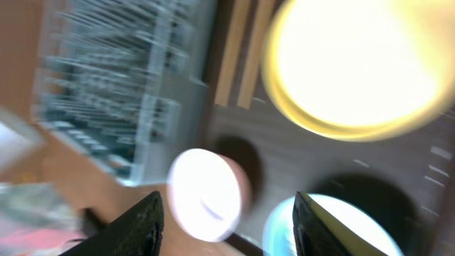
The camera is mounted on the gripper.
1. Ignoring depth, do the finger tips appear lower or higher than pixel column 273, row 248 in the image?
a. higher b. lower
a
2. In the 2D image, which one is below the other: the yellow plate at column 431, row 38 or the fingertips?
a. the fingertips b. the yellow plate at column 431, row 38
a
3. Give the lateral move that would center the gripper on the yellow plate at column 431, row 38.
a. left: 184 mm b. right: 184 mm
b
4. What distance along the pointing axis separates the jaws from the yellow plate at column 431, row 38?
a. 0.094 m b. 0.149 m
b
